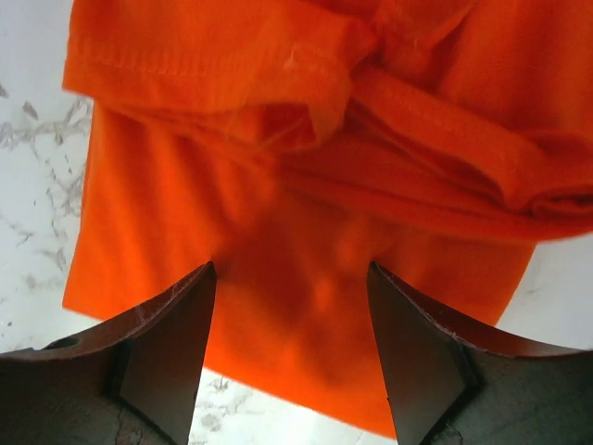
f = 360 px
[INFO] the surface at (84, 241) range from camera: 6.4in
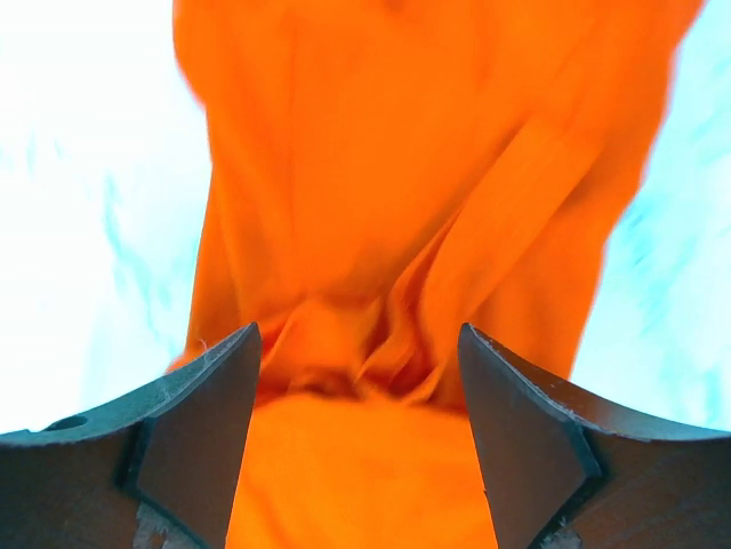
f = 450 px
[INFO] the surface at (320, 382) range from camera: 8.7in
